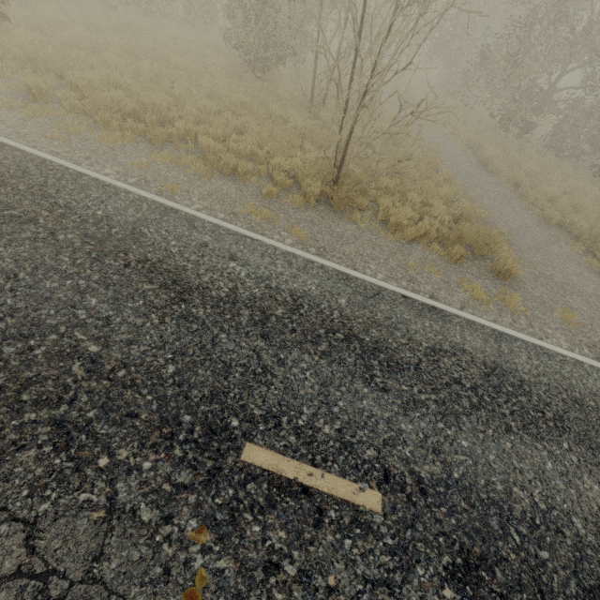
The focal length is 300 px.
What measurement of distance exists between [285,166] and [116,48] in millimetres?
8641

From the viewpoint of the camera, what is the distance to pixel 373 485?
316 cm

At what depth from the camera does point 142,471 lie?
2.75 meters

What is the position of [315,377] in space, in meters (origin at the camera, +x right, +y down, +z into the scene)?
(0.20, 1.00, 3.86)

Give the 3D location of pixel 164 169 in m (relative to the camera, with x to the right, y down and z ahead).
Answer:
(-3.07, -2.96, 6.79)

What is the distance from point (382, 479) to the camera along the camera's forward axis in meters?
3.22

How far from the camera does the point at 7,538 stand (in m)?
2.28

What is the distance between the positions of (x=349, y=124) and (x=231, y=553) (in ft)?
44.0

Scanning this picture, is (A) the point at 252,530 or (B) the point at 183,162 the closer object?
(A) the point at 252,530

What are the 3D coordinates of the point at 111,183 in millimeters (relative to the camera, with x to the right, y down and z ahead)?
(-3584, -2214, 5691)

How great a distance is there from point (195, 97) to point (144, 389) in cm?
1056

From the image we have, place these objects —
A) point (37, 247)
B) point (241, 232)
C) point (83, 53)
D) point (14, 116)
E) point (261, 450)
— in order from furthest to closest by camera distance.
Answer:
1. point (83, 53)
2. point (14, 116)
3. point (241, 232)
4. point (37, 247)
5. point (261, 450)

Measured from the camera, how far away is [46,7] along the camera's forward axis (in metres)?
11.8

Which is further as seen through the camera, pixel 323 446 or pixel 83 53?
pixel 83 53

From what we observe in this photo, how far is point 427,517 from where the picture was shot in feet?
10.1

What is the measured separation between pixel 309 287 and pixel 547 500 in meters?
4.06

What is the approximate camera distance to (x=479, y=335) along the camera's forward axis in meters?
5.36

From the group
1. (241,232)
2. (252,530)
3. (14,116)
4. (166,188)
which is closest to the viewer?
(252,530)

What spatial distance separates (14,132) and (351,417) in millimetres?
8585

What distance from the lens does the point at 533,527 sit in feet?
10.8

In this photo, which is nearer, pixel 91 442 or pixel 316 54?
pixel 91 442

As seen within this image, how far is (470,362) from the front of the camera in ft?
15.7

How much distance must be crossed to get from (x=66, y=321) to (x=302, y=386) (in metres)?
2.91
